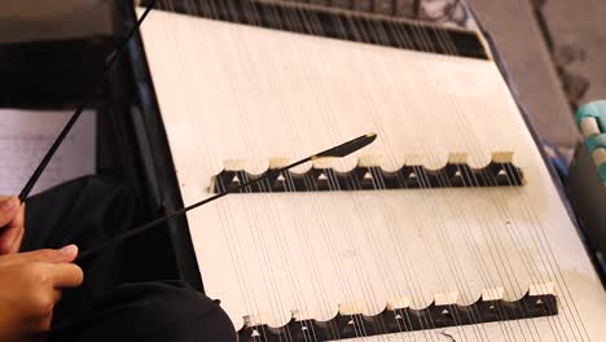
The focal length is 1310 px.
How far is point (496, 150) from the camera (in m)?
1.32
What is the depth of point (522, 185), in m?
1.30
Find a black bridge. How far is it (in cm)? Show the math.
Position in the image: (373, 178)
Endpoints: (213, 183), (521, 175)
Apparent span = sqrt((521 - 213)^2 + (183 - 175)^2) = 308 px
Real span ≈ 30.0 cm
Depth = focal length * real span / apparent span = 1310 * 30.0 / 308 = 127.6 cm
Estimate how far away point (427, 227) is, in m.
1.24
